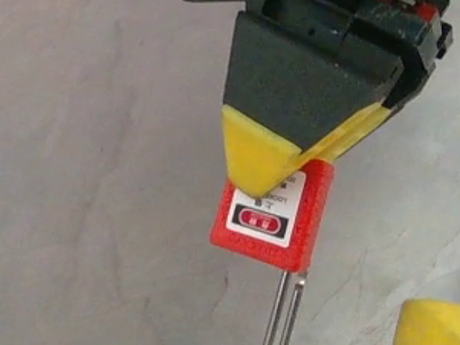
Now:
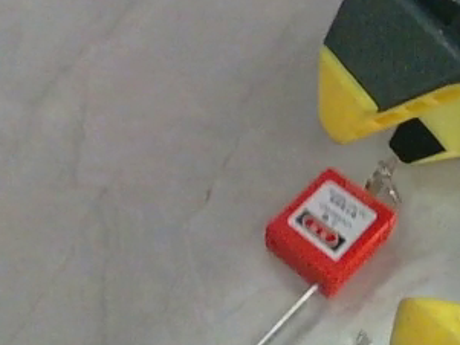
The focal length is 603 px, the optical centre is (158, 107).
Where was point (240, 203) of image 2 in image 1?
[252, 280]
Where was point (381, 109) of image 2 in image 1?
moved
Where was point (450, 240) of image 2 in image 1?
[414, 265]
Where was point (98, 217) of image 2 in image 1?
[149, 323]
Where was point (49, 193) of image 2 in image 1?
[107, 314]
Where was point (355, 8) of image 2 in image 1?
moved
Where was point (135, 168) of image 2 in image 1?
[165, 274]
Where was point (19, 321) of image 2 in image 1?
out of view
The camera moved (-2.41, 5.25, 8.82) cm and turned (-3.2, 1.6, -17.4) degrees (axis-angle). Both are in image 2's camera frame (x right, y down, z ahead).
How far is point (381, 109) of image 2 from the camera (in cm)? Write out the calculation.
Same point in image 1: it moved, so can't triangulate
Estimated depth ≈ 21.1 cm
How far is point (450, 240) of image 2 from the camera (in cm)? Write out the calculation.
Same point in image 1: (414, 265)
Lens distortion: small
With the camera's turn undone = (414, 265) rotated by (3.2, -1.6, 17.4) degrees = (339, 293)
Shift in x = 339 - 450 = -111 px
Pixels from centre = 339 - 158 = 181 px
Depth = (focal length × move right - pixels from centre × move ahead) / shift = (603 × (-2.41) - 181 × 8.82) / (-111) = (-1453.23 - 1596.42) / (-111) = -3049.65 / (-111) = 27.5 cm
